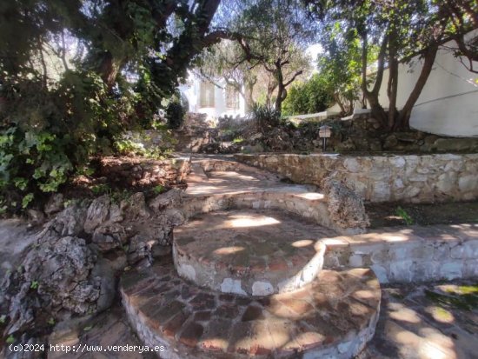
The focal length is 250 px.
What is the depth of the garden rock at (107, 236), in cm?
240.0
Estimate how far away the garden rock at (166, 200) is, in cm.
276.2
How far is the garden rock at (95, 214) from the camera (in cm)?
249.6
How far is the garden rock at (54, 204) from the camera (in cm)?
265.6
